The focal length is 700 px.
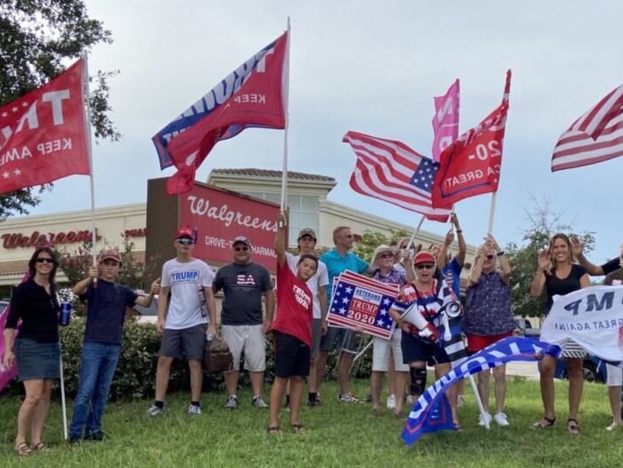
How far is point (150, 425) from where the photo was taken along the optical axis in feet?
22.1

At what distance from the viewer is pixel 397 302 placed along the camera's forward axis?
6716 millimetres

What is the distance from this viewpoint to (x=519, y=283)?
31709 mm

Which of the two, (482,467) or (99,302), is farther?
(99,302)

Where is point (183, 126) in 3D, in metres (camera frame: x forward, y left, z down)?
(7.44, 1.36, -1.14)

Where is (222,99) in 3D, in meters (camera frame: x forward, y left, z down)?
(7.54, 0.95, -1.44)

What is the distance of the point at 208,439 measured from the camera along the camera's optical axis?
6.09 metres

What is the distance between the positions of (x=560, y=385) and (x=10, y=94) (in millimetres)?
9868

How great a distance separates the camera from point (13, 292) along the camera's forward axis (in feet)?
19.8

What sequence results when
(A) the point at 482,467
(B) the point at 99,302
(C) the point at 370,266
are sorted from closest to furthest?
(A) the point at 482,467 → (B) the point at 99,302 → (C) the point at 370,266

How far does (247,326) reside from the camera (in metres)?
7.49

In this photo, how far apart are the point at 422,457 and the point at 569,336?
1.86 meters

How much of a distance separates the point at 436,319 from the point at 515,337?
0.74 metres

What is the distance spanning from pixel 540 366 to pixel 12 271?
1172 inches

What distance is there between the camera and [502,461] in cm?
536

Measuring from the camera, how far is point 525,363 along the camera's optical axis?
22.3 metres

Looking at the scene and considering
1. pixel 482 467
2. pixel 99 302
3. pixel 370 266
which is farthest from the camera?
pixel 370 266

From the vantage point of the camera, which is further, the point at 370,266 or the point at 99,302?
the point at 370,266

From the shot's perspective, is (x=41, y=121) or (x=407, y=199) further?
(x=407, y=199)

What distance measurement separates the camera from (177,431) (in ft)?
21.0

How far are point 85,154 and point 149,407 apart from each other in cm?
280

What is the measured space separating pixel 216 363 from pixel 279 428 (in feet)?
3.86

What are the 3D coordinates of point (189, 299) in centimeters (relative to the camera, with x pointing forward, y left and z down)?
(734, 127, 68)
